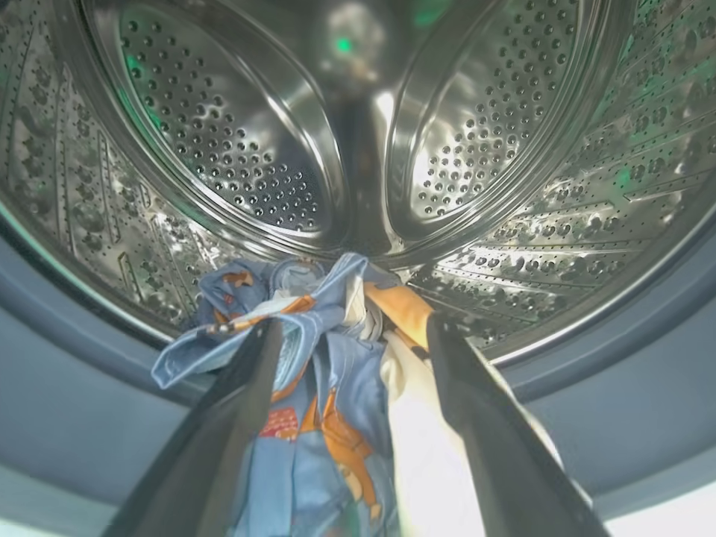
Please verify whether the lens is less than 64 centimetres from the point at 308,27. Yes.
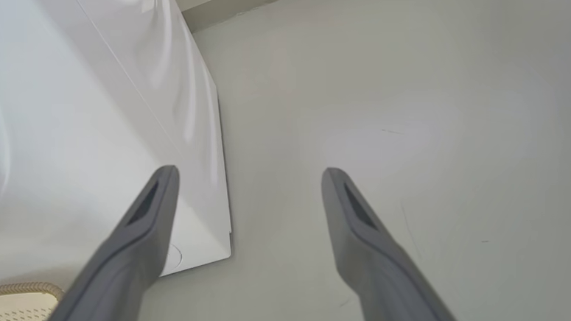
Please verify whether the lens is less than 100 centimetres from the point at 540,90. Yes.
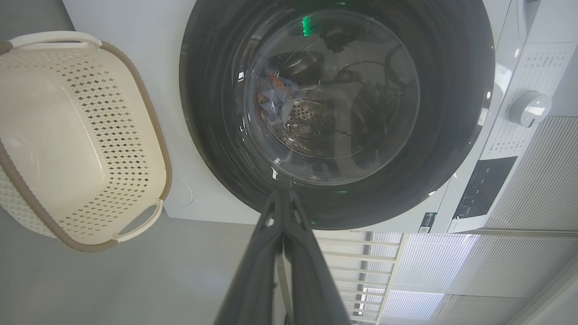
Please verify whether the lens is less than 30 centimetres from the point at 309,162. No.
